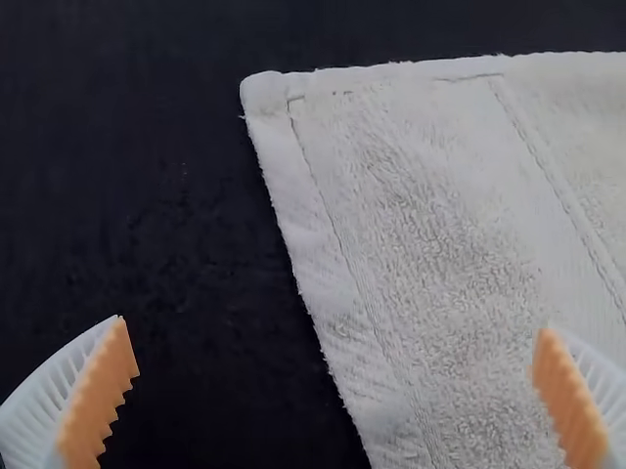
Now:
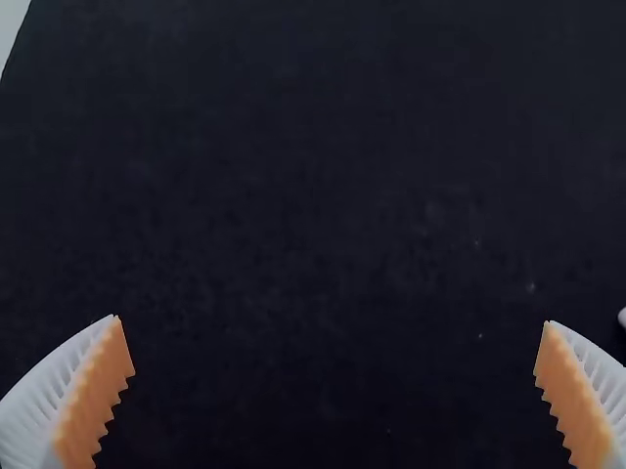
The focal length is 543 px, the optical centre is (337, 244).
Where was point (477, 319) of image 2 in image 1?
out of view
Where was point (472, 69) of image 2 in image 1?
[421, 25]
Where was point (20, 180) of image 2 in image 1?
out of view
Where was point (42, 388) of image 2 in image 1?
on the gripper
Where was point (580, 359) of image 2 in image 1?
on the gripper
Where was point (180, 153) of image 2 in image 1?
out of view
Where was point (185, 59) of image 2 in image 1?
out of view
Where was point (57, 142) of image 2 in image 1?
out of view
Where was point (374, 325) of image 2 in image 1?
out of view
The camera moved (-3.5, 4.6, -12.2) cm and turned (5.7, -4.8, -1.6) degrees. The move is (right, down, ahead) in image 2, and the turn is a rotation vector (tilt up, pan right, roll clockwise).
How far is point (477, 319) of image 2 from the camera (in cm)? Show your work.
In image 1: out of view, so can't triangulate
Depth ≈ 22.1 cm
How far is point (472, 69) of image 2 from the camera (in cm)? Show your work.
In image 1: (421, 25)
Lens distortion: too large to triangulate
Depth ≈ 30.7 cm
